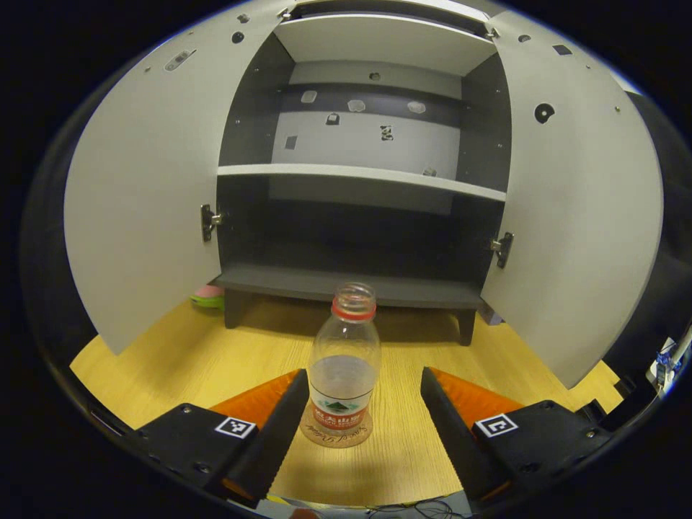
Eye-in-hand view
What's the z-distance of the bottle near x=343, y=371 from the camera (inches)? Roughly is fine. 5 in, roughly.
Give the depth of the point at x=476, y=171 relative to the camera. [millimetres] Approximately 404 mm.
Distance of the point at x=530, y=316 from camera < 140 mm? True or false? False.
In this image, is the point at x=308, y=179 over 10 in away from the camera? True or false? True.
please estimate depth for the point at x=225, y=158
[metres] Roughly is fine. I'd estimate 0.31 m.
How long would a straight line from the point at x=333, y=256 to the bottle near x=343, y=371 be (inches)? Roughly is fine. Close to 14 in.
